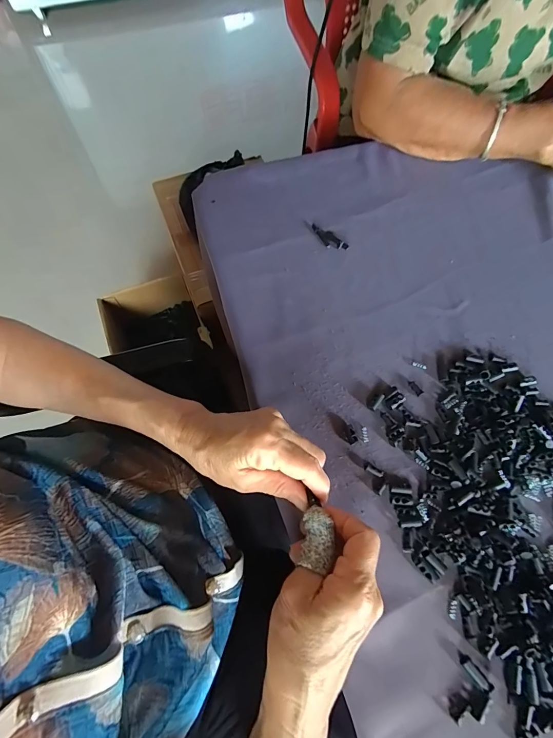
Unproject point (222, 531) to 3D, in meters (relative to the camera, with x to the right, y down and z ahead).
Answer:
(-0.052, 0.159, 0.338)

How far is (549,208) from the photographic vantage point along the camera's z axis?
43.6 cm

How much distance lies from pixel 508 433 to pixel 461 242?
0.237 m

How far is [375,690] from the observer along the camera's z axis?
0.853 feet

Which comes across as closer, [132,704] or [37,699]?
[37,699]

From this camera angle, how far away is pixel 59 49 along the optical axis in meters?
1.839

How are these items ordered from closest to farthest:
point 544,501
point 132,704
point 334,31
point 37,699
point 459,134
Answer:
point 37,699 < point 132,704 < point 544,501 < point 459,134 < point 334,31

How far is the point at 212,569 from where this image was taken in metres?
0.295

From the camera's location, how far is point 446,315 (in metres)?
0.379

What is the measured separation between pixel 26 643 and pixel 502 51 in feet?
2.494

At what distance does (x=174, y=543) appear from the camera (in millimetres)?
273

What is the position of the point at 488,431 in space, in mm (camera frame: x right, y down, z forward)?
(196, 58, 321)

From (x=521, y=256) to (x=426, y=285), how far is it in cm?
13.0

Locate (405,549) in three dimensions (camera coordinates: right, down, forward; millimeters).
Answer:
(108, 151, 291)

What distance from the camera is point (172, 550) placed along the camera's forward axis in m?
0.269

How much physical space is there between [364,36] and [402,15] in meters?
0.057

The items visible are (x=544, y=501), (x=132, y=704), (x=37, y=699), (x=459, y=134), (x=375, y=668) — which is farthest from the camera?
(x=459, y=134)

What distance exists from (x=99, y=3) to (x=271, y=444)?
2427 mm

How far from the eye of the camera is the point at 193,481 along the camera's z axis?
1.130 feet

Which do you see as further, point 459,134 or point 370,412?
point 459,134

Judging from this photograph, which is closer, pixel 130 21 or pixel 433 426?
pixel 433 426

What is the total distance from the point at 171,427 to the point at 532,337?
37.9 centimetres

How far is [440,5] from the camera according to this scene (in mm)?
386
